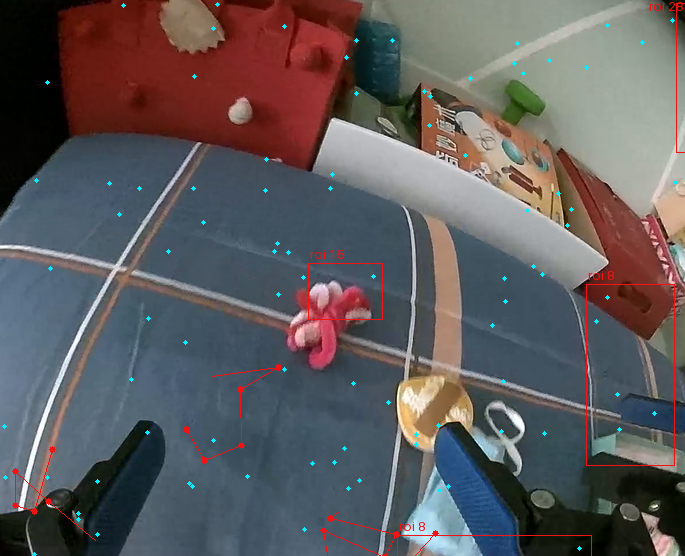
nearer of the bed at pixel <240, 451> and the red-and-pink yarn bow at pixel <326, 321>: the bed
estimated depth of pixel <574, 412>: 27.9 cm
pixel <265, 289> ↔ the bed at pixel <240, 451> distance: 10.4 cm
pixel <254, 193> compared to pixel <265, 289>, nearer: pixel <265, 289>
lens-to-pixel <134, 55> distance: 25.7 cm
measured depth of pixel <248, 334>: 20.5 cm
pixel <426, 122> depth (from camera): 41.1 cm
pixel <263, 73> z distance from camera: 28.8 cm
